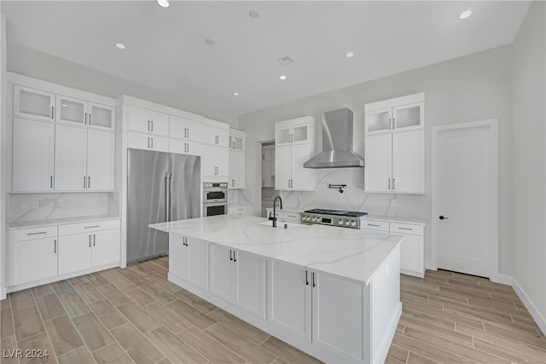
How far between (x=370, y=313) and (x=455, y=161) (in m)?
3.20

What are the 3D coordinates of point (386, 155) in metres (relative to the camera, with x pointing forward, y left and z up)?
(3.86, -1.88, 0.44)

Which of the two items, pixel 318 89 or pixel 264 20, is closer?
pixel 264 20

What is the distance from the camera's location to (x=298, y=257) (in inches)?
65.9

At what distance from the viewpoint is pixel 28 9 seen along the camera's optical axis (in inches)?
101

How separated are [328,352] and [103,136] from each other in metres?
4.28

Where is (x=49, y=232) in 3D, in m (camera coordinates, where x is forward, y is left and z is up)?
(3.14, 3.00, -0.68)

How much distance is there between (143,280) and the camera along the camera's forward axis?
3260 millimetres

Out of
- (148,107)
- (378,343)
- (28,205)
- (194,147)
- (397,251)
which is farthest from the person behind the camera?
(194,147)

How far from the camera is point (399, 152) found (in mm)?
3760

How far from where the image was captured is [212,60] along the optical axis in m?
3.55

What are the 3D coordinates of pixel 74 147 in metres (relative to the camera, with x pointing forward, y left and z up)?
(3.50, 2.97, 0.52)

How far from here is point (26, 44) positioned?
321 centimetres

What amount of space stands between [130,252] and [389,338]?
3832mm

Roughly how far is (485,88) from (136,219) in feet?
18.7

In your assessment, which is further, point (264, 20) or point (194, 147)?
point (194, 147)

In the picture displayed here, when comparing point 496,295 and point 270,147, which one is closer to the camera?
point 496,295

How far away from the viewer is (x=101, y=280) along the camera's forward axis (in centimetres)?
327

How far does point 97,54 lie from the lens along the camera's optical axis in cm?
342

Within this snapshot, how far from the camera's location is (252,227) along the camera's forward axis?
2.83 meters

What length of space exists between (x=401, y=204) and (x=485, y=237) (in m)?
1.15

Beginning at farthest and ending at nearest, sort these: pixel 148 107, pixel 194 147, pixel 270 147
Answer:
pixel 270 147 > pixel 194 147 > pixel 148 107

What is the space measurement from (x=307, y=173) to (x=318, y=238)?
269cm
